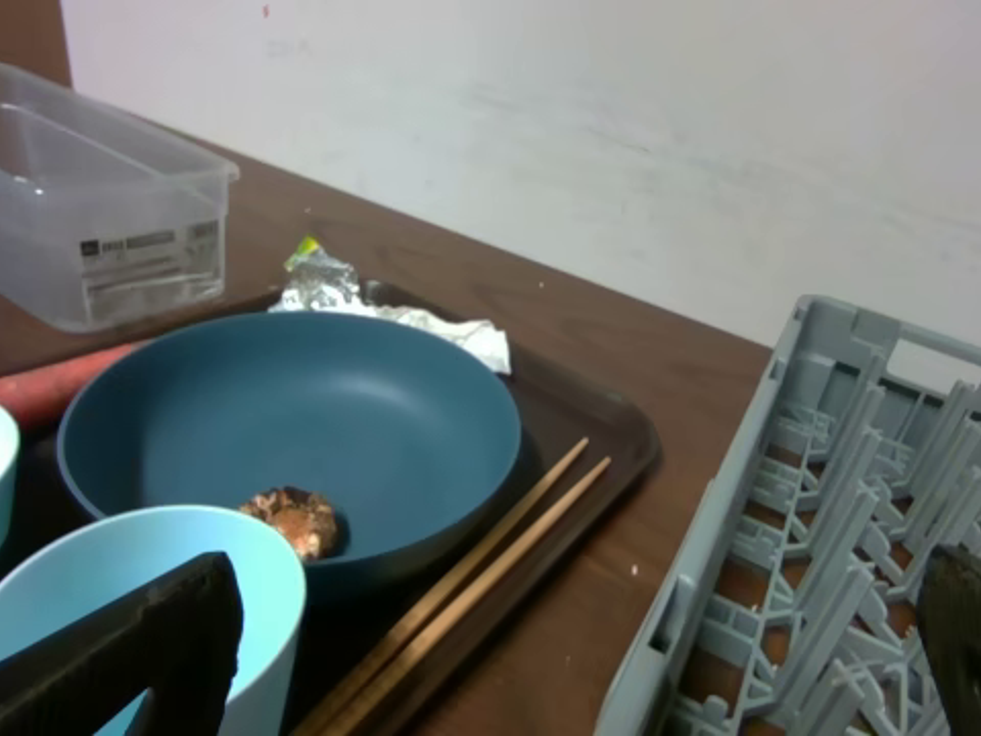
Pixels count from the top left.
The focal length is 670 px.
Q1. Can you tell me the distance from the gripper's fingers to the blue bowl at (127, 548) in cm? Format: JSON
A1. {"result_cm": 17.6}

